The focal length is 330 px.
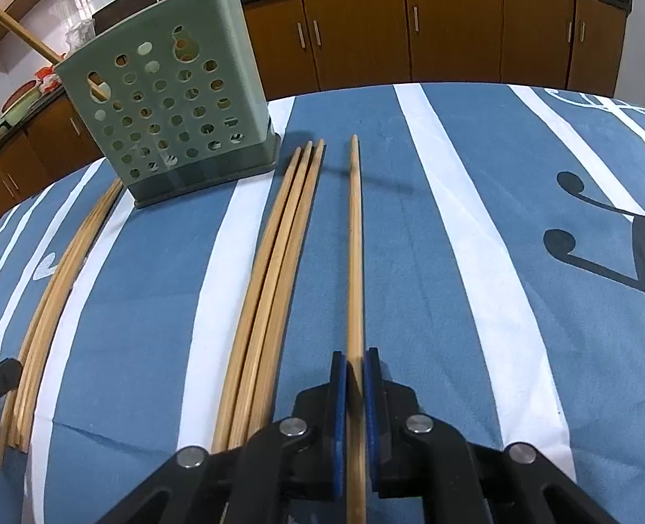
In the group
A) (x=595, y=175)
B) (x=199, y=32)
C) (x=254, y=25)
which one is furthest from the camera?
(x=254, y=25)

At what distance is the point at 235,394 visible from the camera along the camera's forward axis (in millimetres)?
126

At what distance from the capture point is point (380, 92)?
0.977ft

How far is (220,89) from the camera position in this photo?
0.600 feet

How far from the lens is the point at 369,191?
0.198 metres

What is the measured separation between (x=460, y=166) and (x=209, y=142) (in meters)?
0.172

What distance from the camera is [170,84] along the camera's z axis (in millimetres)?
174

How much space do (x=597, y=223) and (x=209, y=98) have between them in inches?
9.98

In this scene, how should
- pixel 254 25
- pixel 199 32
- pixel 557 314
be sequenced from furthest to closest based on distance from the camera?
pixel 254 25
pixel 199 32
pixel 557 314

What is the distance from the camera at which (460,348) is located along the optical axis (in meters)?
0.123

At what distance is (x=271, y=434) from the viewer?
0.070 meters

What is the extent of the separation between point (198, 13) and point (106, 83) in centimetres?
7.7

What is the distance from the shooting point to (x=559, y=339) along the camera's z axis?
113 mm

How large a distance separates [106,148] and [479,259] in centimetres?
26.1

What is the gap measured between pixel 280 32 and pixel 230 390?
1.296 metres

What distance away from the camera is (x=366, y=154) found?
226mm

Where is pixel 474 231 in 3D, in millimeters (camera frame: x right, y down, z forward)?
(79, -17, 162)

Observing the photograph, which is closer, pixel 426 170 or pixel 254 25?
pixel 426 170

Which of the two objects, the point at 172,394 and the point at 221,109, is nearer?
the point at 172,394

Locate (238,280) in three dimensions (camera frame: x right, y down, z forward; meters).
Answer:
(-0.044, 0.009, 0.171)

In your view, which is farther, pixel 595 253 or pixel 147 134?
pixel 147 134

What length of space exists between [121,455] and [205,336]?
76 millimetres

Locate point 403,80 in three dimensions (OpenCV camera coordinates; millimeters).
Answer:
(316, -753, 1196)
